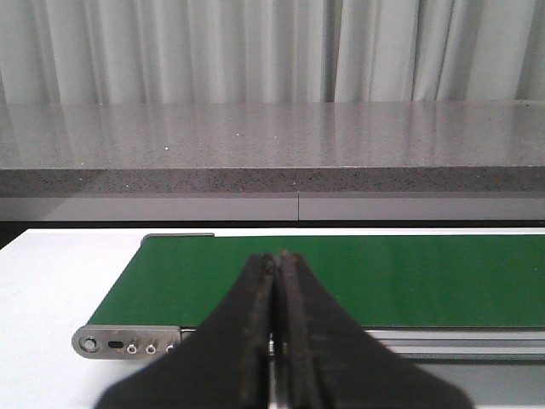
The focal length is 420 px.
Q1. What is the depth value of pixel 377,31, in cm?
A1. 111.6 centimeters.

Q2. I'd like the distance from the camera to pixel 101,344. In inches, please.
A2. 12.3 inches.

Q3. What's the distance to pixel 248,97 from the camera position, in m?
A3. 1.186 meters.

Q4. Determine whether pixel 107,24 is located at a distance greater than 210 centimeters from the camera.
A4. Nope.

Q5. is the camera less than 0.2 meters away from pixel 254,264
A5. Yep.

